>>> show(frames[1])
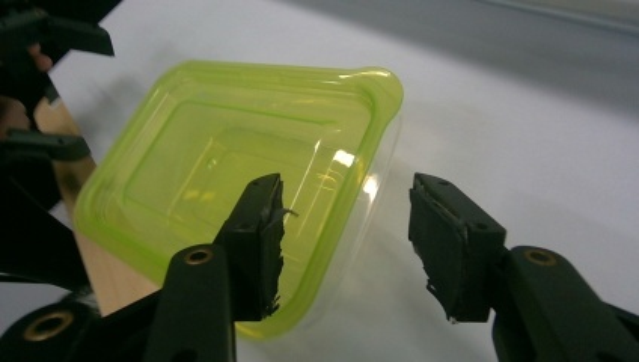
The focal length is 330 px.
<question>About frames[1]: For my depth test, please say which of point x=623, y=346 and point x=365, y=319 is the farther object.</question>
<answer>Point x=365, y=319 lies farther out.</answer>
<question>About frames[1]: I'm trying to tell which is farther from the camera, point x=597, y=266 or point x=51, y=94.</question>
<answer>Point x=51, y=94 is the farther one.</answer>
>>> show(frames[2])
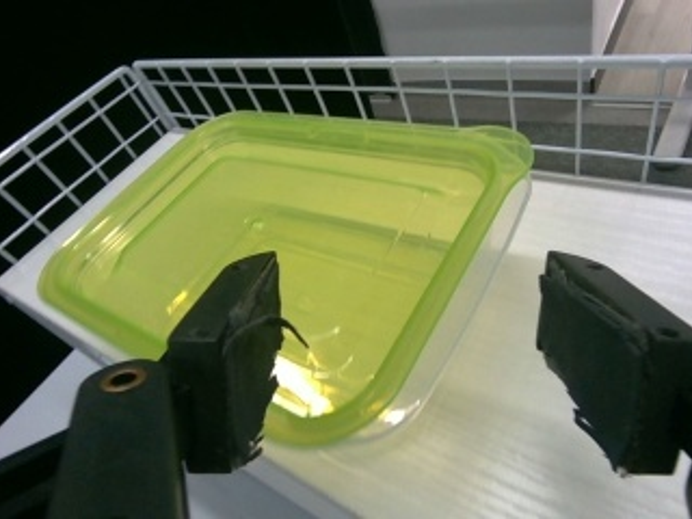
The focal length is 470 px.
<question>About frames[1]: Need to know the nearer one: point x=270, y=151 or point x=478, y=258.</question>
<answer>Point x=478, y=258, I think.</answer>
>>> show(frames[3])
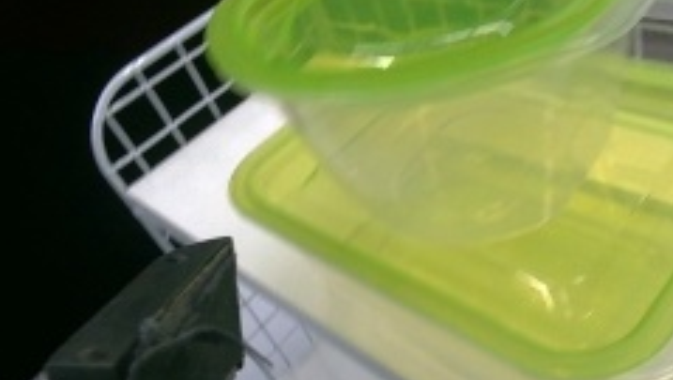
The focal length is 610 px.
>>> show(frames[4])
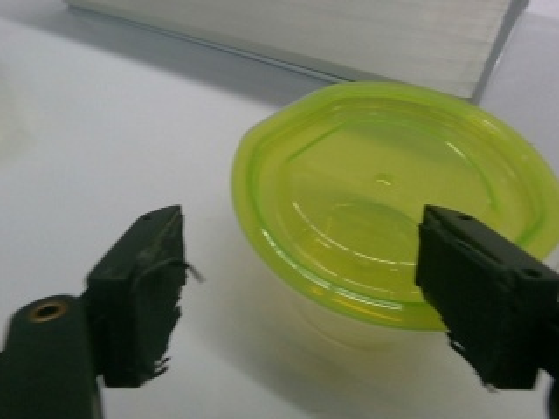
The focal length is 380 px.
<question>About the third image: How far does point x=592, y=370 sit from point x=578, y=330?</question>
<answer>Somewhere around 13 millimeters.</answer>
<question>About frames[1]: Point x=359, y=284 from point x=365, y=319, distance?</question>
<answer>My estimate is 15 millimeters.</answer>
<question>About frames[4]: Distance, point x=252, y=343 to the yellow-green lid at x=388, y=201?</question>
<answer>Approximately 87 millimeters.</answer>
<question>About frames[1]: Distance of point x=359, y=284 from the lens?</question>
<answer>Approximately 150 millimeters.</answer>
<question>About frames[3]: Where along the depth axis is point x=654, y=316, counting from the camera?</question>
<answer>That's 118 millimeters.</answer>
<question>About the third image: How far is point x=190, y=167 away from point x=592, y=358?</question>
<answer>It's about 257 millimeters.</answer>
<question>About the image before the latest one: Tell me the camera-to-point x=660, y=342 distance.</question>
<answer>113 millimeters.</answer>
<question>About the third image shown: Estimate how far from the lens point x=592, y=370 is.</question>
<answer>Approximately 114 millimeters.</answer>
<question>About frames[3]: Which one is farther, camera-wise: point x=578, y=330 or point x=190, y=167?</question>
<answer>My answer is point x=190, y=167.</answer>
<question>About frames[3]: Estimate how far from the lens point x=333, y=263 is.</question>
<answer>Looks like 167 millimeters.</answer>
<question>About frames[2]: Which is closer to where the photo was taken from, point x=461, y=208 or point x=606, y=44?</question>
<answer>Point x=461, y=208.</answer>
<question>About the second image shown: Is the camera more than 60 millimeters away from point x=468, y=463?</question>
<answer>yes</answer>
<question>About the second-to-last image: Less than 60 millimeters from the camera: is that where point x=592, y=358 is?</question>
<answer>no</answer>
